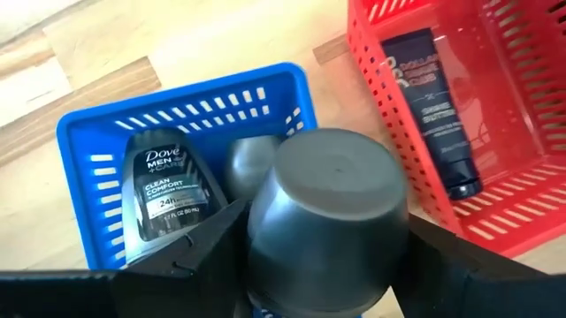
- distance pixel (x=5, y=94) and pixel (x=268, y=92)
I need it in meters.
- about 0.172 meters
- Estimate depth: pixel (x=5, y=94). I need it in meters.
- about 0.179 meters
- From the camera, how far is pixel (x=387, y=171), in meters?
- about 0.074 meters
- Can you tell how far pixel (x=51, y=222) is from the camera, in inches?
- about 7.1 inches
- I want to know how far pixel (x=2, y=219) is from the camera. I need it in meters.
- about 0.180 meters
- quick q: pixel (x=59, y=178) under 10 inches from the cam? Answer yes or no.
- yes
